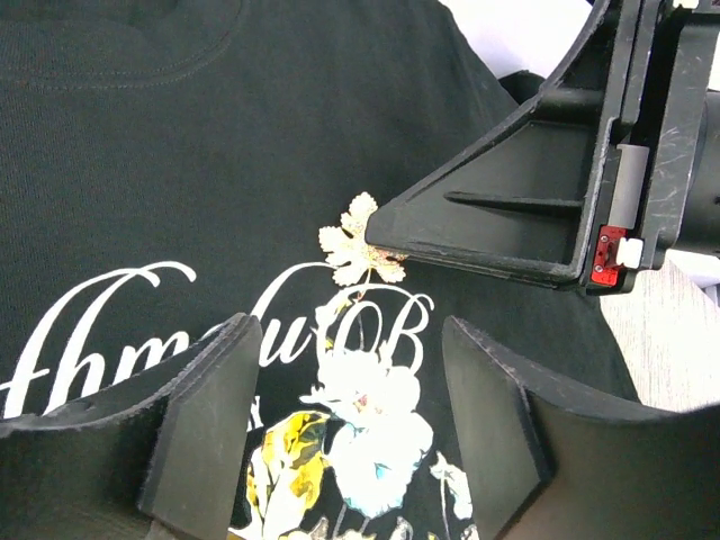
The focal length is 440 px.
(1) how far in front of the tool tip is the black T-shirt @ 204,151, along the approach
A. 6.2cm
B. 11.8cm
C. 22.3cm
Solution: A.
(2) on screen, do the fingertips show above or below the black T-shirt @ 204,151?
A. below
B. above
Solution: A.
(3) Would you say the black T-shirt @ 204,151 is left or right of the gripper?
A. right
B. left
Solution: B.
